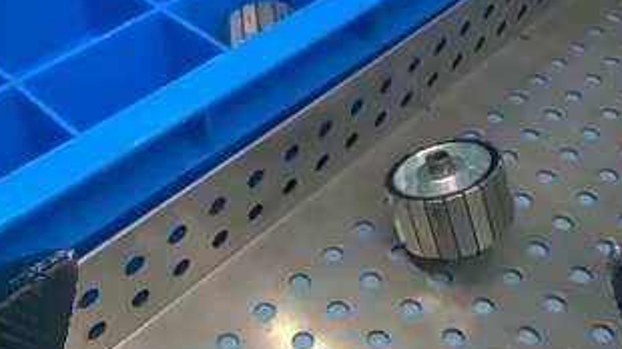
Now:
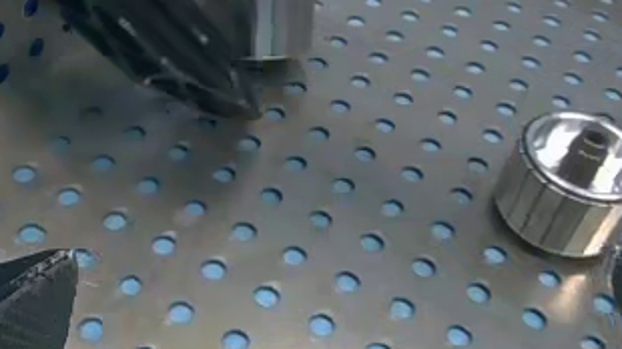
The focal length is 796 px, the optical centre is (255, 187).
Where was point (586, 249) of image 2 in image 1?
out of view
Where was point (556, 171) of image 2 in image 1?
out of view
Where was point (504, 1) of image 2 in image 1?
out of view
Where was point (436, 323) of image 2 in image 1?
out of view
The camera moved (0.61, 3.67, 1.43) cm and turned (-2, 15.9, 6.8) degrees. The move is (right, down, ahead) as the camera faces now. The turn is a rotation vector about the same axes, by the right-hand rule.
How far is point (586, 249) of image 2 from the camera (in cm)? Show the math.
Same point in image 1: out of view, so can't triangulate
Depth ≈ 22.6 cm
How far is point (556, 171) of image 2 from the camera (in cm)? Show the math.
Same point in image 1: out of view, so can't triangulate
Depth ≈ 22.1 cm
